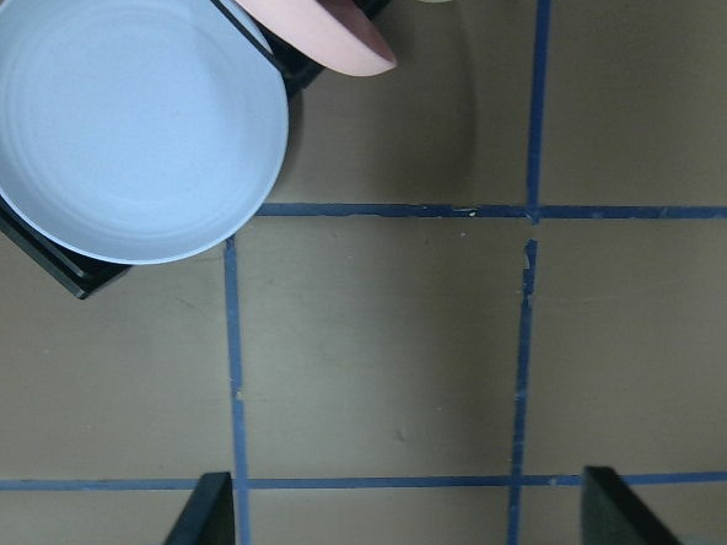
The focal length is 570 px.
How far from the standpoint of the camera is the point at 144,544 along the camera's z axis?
49.2 centimetres

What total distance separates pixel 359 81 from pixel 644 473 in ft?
1.35

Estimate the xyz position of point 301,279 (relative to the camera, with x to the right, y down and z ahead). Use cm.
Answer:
(-4.9, 0.5, 45.0)

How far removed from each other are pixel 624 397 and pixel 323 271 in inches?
10.91

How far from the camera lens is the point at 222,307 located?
452mm

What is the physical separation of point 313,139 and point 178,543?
35.1 centimetres

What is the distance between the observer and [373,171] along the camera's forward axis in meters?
0.43

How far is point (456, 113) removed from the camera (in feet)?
1.41

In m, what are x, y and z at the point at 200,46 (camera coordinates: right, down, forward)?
(-0.113, -0.157, 0.395)

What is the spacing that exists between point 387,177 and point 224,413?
0.769 ft

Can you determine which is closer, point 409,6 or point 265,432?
point 409,6

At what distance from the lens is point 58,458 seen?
471mm

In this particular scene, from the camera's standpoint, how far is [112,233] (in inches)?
15.57

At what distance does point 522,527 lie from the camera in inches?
19.96

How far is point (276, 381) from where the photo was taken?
18.38 inches

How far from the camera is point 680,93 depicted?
43.4 centimetres

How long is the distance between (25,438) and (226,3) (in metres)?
0.38

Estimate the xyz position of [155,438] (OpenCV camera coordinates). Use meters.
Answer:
(-0.174, 0.139, 0.472)

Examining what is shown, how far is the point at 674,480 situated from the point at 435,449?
218 millimetres

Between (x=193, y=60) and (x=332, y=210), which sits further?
(x=332, y=210)
